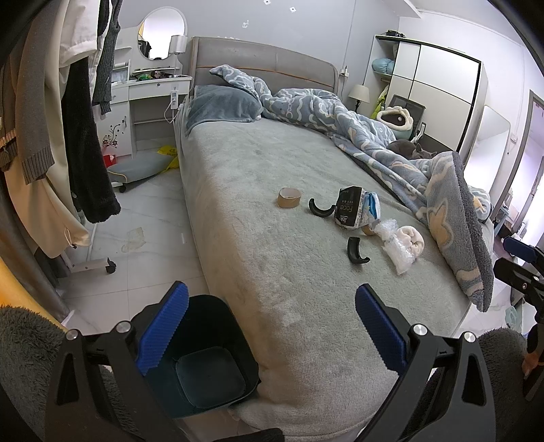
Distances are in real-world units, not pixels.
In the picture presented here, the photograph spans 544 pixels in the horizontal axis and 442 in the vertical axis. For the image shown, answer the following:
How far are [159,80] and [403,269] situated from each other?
1730 mm

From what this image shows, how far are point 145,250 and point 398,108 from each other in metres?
2.399

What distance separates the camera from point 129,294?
23.90 inches

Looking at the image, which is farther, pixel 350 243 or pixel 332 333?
pixel 350 243

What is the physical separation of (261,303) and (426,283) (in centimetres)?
28.6

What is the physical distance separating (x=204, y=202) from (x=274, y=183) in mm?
200

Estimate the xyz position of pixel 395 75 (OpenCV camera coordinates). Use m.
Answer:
(1.512, -1.816, 1.698)

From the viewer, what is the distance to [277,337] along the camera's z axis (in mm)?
235

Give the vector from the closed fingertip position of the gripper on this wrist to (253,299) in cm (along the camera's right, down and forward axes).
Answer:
(-2.4, 7.2, 15.5)

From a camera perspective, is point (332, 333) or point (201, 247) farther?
point (201, 247)

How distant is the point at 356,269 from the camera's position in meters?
0.293

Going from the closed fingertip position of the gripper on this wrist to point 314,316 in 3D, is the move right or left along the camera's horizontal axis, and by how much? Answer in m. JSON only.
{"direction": "right", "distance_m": 0.053}

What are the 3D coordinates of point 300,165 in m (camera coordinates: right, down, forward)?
(0.087, -0.175, 0.588)

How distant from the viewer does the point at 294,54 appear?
4.990ft

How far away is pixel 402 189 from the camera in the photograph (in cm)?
52.7

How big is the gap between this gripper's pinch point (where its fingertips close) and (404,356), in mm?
92

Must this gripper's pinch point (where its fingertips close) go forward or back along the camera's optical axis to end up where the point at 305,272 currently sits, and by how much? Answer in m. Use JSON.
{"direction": "forward", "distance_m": 0.152}

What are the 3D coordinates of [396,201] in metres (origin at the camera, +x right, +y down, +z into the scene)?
(0.369, -0.069, 0.530)

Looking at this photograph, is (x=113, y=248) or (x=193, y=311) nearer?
(x=193, y=311)

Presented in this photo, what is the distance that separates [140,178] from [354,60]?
265.9cm

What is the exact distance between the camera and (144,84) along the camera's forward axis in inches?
41.31

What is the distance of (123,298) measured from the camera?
0.586 metres

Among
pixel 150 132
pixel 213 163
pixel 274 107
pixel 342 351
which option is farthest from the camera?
pixel 150 132

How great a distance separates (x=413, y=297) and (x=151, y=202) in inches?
47.66

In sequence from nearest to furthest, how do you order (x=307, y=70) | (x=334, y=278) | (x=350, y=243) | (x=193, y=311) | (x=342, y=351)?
(x=342, y=351)
(x=334, y=278)
(x=350, y=243)
(x=193, y=311)
(x=307, y=70)

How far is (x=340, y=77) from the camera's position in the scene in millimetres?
1923

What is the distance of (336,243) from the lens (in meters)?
0.334
